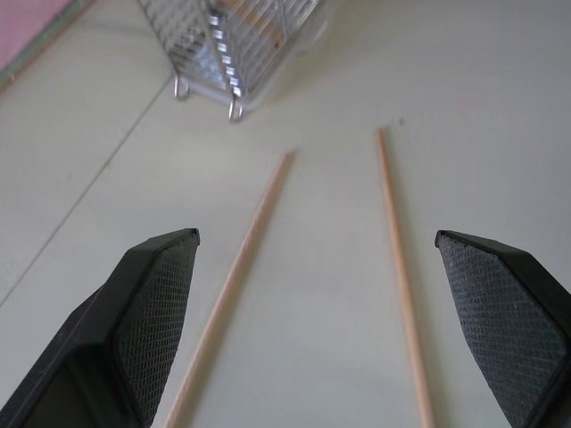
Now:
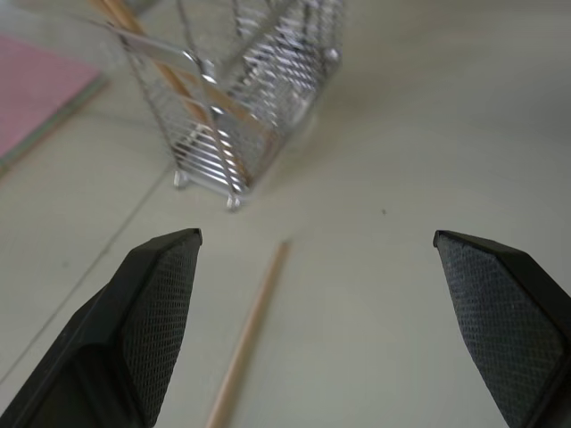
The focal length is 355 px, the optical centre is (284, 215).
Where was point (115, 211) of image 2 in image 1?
[115, 125]
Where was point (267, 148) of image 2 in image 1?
[273, 52]
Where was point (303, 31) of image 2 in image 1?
out of view
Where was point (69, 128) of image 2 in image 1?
[66, 39]
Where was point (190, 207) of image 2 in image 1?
[191, 118]
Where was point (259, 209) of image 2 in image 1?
[263, 118]
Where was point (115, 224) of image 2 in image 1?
[116, 137]
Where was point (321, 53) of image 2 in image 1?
out of view
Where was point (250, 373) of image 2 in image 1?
[249, 284]
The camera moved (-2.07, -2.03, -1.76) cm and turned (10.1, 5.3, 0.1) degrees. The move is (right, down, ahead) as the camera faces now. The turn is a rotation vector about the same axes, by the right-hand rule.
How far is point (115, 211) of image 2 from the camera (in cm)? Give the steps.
Match in image 1: (115, 125)
Lens distortion: small
Without the rotation = (115, 125) rotated by (-10.1, -5.3, -0.1) degrees = (78, 187)
Disparity in x = 78 − 115 = -37 px
Pixels from centre = 78 − 284 = -206 px
Depth = (focal length × move right − pixels from centre × move ahead) / disparity = (355 × (-2.07) − (-206) × (-1.76)) / (-37) = (-734.85 − 362.56) / (-37) = -1097.41 / (-37) = 29.7 cm
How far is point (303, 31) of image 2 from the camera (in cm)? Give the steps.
Match in image 1: out of view, so can't triangulate
Estimated depth ≈ 35.1 cm
